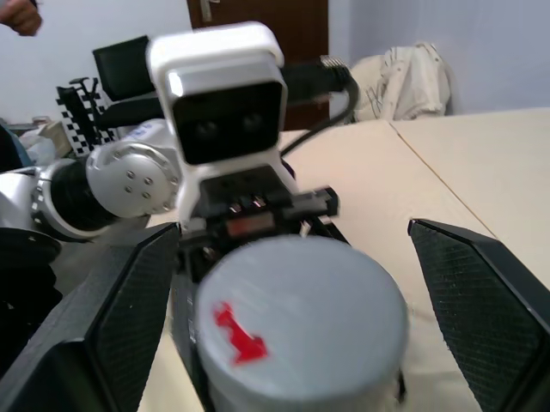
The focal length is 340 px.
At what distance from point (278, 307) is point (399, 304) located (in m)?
0.03

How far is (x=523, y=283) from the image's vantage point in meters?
0.06

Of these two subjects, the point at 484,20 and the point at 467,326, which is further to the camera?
the point at 484,20

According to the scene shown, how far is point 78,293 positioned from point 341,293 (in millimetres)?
54

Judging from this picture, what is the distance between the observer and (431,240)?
0.09 meters

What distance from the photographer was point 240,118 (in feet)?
0.43

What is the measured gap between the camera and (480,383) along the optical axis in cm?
7.0

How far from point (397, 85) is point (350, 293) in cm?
112.7

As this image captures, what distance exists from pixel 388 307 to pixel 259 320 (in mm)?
29

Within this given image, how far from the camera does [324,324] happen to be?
7.1cm

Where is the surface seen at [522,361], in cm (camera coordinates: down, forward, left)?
(2.7, 5.9, -4.4)

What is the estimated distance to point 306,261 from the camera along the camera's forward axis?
8.5 cm

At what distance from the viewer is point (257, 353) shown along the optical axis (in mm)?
67

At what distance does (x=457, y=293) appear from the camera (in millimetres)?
79

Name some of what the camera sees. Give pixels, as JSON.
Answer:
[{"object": "dark wooden door", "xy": [259, 17]}]

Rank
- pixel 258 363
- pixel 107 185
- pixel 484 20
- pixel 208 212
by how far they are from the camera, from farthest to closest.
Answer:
pixel 484 20 > pixel 107 185 > pixel 208 212 > pixel 258 363

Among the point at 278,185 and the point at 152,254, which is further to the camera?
the point at 278,185

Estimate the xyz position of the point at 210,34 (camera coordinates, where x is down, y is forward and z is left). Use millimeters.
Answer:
(-60, 119, 21)
